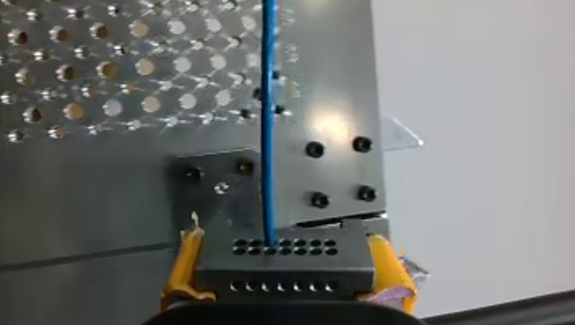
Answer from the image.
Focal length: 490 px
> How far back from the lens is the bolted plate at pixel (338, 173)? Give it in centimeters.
Close to 29.3 cm.
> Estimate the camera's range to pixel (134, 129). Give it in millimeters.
Roughly 266 mm from the viewpoint.
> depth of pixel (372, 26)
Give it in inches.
Looks like 11.4 in.
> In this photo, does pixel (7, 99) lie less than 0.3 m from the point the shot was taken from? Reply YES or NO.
YES
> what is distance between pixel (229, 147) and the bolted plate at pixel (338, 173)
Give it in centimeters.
The distance is about 6.7 cm.
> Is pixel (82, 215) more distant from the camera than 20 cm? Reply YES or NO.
YES
